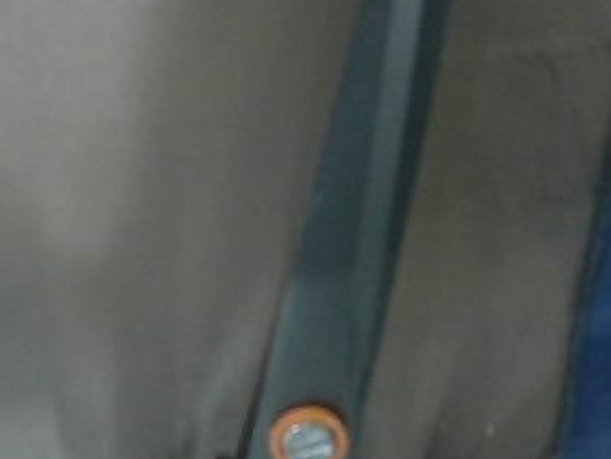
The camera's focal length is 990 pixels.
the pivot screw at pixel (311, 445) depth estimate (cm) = 13.6
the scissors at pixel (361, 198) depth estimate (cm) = 12.4
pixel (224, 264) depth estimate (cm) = 13.2
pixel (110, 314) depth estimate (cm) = 13.4
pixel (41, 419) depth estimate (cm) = 14.2
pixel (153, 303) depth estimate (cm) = 13.4
